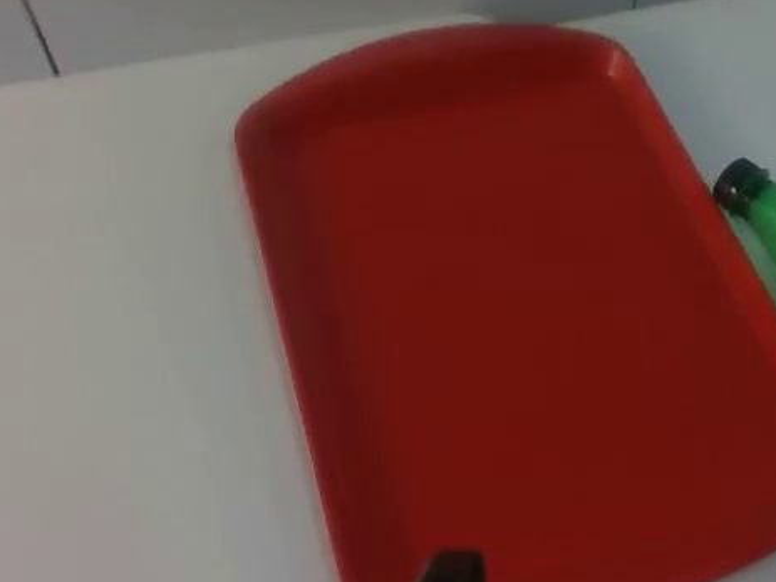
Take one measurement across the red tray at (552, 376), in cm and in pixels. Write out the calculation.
Physical span ≈ 25.3 cm
Endpoints: (294, 378), (748, 264)
Span in the image = √((748 − 294)² + (378 − 264)²) = 468 px
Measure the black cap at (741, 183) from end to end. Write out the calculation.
Physical span ≈ 2.9 cm
Endpoints: (724, 208), (754, 164)
Span in the image = √((754 − 724)² + (208 − 164)²) = 53 px
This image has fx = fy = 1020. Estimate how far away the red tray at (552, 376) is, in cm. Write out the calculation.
Distance = focal length × physical span ÷ span in the image = 1020 × 25.3 ÷ 468 = 55.1 cm
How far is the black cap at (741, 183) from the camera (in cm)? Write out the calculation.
Distance = focal length × physical span ÷ span in the image = 1020 × 2.9 ÷ 53 = 55.8 cm
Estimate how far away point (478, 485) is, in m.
0.498
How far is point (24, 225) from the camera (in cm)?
58.8
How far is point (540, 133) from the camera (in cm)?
63.7
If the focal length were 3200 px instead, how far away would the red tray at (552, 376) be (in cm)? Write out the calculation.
Distance = focal length × physical span ÷ span in the image = 3200 × 25.3 ÷ 468 = 173.0 cm
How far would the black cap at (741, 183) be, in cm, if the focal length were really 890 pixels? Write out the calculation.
Distance = focal length × physical span ÷ span in the image = 890 × 2.9 ÷ 53 = 48.7 cm
